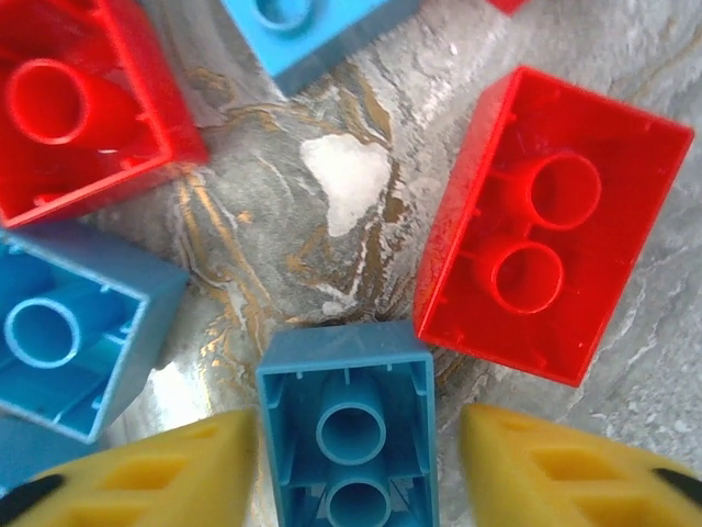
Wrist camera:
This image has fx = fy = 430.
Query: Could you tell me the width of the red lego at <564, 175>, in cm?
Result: 3.5cm
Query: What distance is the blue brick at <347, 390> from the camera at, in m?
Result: 0.084m
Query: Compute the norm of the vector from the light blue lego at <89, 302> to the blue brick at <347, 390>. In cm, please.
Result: 5.2cm
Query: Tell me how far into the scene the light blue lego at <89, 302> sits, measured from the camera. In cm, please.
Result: 8.0cm
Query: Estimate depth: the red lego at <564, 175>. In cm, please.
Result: 7.4cm
